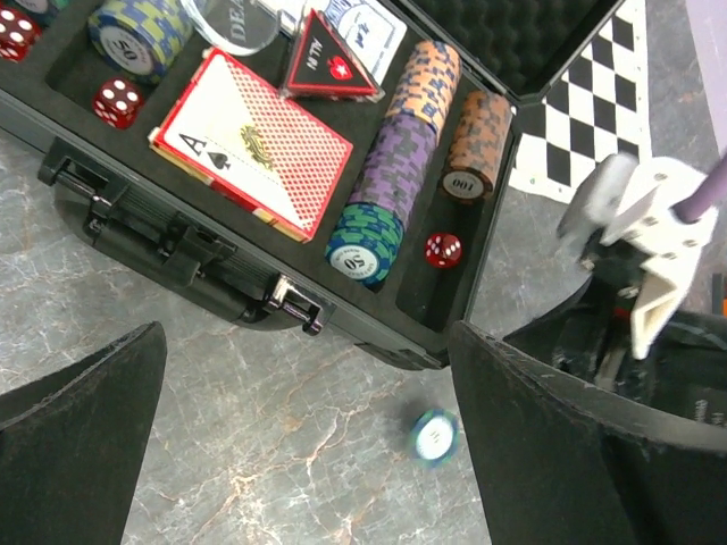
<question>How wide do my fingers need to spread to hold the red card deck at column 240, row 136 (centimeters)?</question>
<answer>Approx. 8.9 centimeters</answer>
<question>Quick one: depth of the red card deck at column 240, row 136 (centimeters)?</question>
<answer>Approx. 24.5 centimeters</answer>
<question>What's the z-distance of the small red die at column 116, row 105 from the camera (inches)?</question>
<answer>Approx. 9.2 inches</answer>
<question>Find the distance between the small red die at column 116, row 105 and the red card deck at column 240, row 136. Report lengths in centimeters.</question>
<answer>Approx. 6.0 centimeters</answer>
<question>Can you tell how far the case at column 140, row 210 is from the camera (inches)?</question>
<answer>Approx. 9.6 inches</answer>
